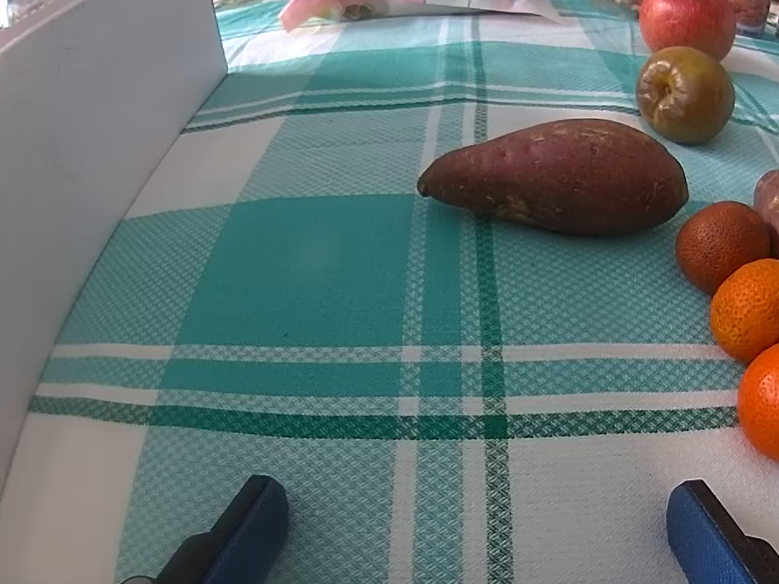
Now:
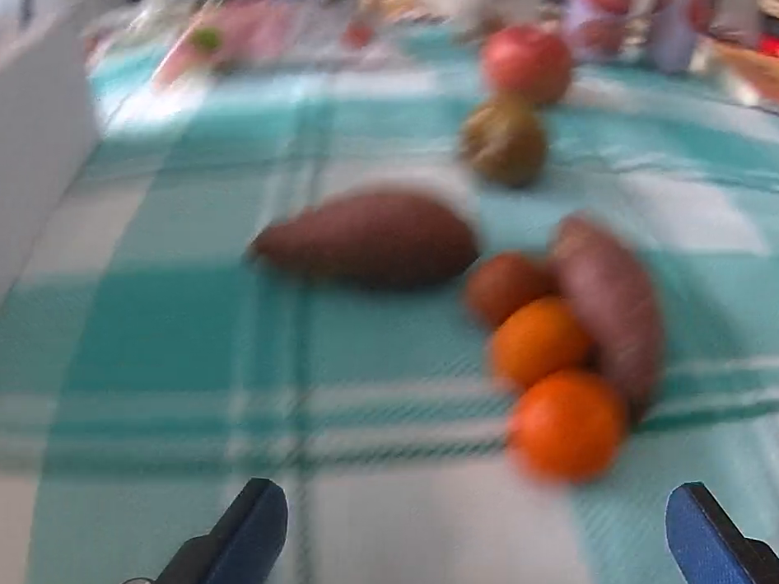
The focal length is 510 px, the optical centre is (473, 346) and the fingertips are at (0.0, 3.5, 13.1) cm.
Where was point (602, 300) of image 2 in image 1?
out of view
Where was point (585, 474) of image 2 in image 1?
out of view
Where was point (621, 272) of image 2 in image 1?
out of view
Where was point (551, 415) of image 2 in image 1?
out of view
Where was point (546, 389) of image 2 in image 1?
[777, 356]
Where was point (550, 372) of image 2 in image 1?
[778, 338]
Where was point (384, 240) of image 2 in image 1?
[586, 178]
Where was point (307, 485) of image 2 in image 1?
[501, 455]
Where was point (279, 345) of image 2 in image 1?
[458, 293]
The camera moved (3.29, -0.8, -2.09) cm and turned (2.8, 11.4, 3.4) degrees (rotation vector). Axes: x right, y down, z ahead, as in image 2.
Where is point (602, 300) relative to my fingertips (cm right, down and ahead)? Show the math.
Match in image 1: out of view, so can't triangulate
Depth by eye ≈ 16.4 cm
Right of the camera = (x - centre x) · depth / focal length = (602 - 473) · 16.4 / 510 = 4.1 cm
Down from the camera = (y - centre y) · depth / focal length = (300 - 346) · 16.4 / 510 = -1.5 cm
Offset = (right, down, depth) - fingertips = (4.1, -1.5, 16.4) - (0.0, 3.5, 13.1) = (4.1, -5.0, 3.3) cm
Between the fingers? no
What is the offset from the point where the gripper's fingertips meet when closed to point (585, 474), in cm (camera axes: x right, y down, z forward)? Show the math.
Match in image 1: out of view, so can't triangulate
Depth by eye ≈ 14.0 cm
Right of the camera ≈ 3.2 cm
Down from the camera ≈ 3.7 cm
Offset = (right, down, depth) - fingertips = (3.2, 3.7, 14.0) - (0.0, 3.5, 13.1) = (3.2, 0.2, 0.9) cm
Between the fingers? maybe
